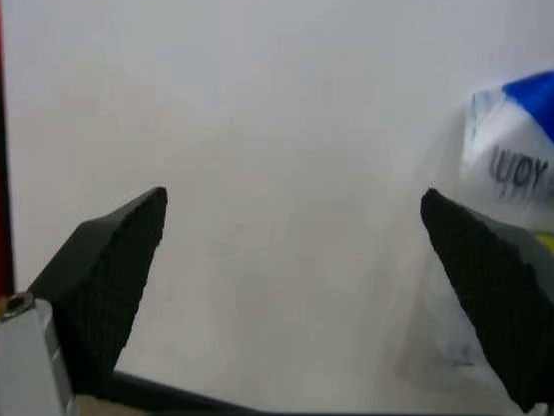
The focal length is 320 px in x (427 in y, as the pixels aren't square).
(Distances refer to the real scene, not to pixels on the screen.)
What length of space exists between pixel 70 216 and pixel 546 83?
2.210 feet

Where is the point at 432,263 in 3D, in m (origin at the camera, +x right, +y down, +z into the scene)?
(0.205, 0.055, 0.437)

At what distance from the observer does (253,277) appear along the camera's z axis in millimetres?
511

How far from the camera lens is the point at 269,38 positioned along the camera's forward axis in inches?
16.73

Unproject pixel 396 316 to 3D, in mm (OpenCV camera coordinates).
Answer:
(188, 128, 520)

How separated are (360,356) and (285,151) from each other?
0.934 feet

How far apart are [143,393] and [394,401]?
0.438 metres

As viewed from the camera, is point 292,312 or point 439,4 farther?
point 292,312

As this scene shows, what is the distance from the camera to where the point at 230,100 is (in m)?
0.446

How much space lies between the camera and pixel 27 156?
47.5cm

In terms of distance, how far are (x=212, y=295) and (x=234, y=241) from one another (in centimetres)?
8.1

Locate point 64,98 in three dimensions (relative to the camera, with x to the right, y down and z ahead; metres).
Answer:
(-0.307, -0.118, 0.451)

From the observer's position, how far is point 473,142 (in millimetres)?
407

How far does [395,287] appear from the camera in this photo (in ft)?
1.667

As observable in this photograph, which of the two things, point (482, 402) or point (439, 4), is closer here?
point (439, 4)

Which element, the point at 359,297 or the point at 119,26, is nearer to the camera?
the point at 119,26

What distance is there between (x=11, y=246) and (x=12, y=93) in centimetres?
20.8

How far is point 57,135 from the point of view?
46.5cm

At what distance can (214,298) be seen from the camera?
52.3cm

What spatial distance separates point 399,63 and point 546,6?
7.04 inches

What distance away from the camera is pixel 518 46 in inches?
16.56
